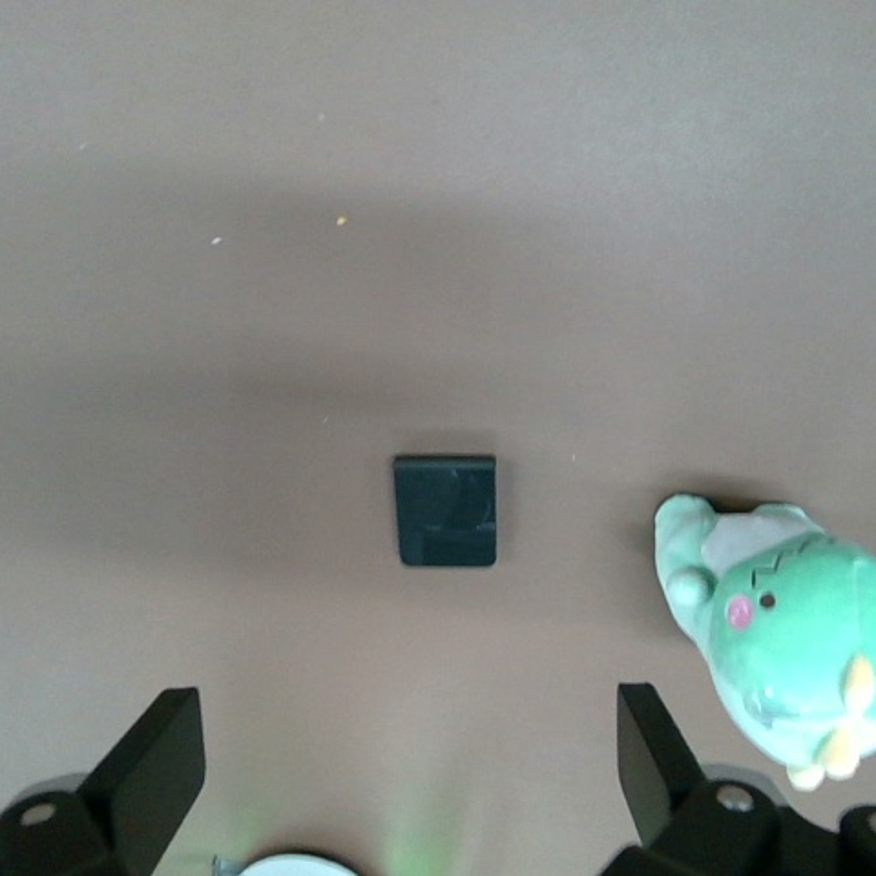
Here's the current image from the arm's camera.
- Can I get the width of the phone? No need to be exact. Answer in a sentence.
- The phone is approximately 7 centimeters in width.
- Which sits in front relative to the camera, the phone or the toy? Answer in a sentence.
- For the phone versus the toy, closer to the camera is the toy.
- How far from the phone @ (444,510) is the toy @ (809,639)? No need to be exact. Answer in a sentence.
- Taking depth into account, the toy and the phone are 24 centimeters apart.
